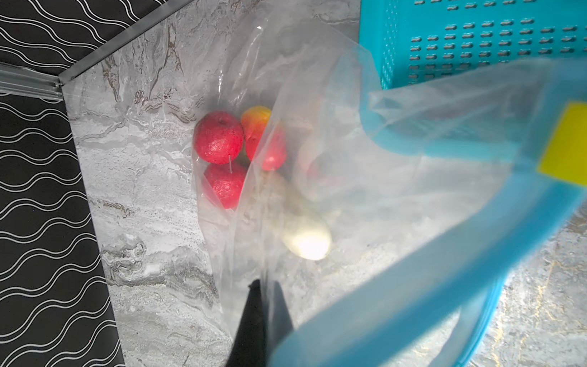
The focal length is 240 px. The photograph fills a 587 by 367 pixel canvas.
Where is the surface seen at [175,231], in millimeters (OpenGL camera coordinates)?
(-185, -69, -365)

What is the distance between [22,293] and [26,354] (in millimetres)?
81

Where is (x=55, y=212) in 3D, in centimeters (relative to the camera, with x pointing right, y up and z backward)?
(-44.1, -5.1, -40.6)

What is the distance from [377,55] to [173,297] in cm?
41.3

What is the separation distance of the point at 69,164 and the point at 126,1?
32.3 centimetres

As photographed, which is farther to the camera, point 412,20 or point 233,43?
point 233,43

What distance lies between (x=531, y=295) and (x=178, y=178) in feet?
1.405

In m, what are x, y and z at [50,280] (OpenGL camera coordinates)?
(-0.416, -0.154, -0.385)

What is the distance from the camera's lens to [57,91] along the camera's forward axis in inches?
16.32

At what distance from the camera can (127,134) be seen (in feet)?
1.199

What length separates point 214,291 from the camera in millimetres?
361

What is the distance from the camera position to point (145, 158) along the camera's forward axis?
1.188ft

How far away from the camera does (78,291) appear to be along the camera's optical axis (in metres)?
0.424

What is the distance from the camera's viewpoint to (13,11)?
274 millimetres

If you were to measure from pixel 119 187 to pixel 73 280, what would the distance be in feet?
0.643

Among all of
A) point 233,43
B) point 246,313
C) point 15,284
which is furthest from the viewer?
point 15,284

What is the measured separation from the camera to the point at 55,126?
0.427m

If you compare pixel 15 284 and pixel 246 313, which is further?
pixel 15 284

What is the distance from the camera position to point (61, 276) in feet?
1.316

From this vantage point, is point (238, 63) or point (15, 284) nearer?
point (238, 63)

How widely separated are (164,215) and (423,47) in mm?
402

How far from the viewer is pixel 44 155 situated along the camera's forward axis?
1.321 feet

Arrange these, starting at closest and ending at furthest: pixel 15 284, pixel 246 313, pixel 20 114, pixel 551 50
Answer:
1. pixel 246 313
2. pixel 551 50
3. pixel 15 284
4. pixel 20 114
